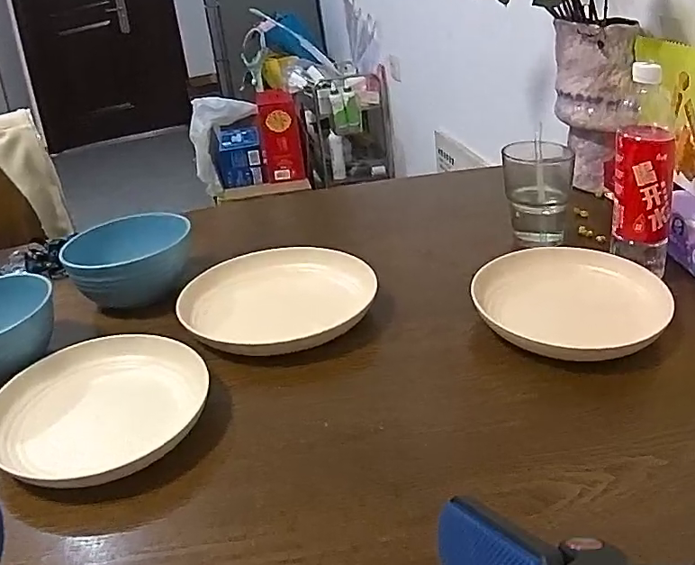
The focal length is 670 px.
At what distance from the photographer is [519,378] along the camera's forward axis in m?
0.53

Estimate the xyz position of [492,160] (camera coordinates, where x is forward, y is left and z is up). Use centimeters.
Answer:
(151.2, -34.0, 28.0)

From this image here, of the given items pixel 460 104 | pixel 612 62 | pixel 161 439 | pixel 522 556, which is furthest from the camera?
pixel 460 104

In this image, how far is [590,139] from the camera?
2.808 feet

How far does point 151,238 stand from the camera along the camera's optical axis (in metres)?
0.74

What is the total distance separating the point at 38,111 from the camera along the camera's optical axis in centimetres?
456.4

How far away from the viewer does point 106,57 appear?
4.55m

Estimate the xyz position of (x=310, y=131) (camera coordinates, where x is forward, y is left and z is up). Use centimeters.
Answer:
(225.7, 11.8, 51.7)

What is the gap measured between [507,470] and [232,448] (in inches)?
7.79

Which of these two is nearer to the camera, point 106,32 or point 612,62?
point 612,62

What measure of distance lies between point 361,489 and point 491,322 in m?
0.20

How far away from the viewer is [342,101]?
2201 millimetres

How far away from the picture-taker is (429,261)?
0.73 meters

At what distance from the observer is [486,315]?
1.876 ft

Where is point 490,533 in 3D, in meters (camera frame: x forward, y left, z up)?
(0.108, -0.026, -0.042)

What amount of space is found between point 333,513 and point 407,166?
6.254 feet

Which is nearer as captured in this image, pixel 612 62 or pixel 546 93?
pixel 612 62

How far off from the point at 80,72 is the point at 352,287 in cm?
463.2

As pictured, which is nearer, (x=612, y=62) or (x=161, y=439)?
(x=161, y=439)

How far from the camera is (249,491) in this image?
16.98 inches

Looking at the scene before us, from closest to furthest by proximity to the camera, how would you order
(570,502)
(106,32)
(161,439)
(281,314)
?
1. (570,502)
2. (161,439)
3. (281,314)
4. (106,32)

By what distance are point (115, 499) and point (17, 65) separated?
4.87m

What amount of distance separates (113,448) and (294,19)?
2.75m
